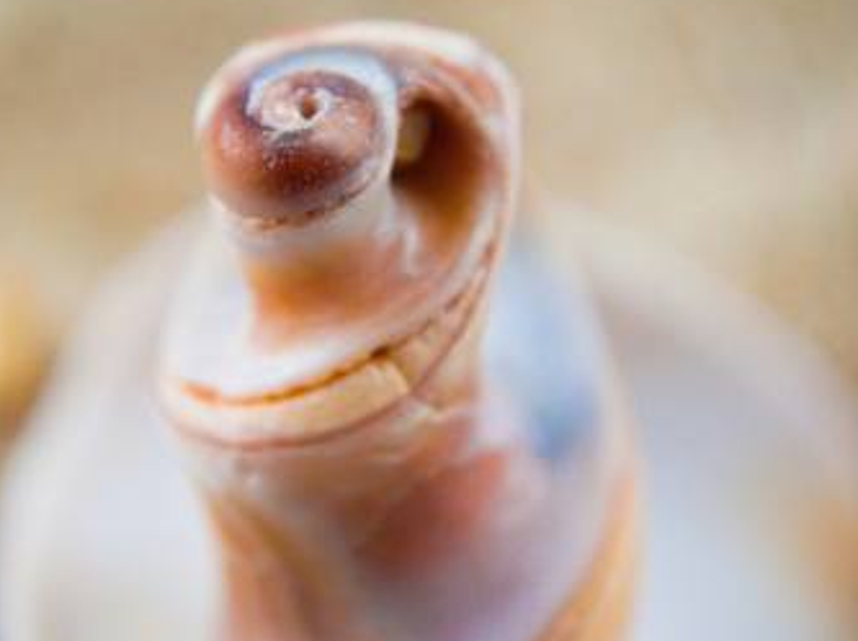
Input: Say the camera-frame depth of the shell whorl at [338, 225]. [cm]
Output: Around 5.3 centimetres.
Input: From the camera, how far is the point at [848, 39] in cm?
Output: 10.6 centimetres or so.
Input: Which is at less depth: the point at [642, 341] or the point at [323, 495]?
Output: the point at [323, 495]
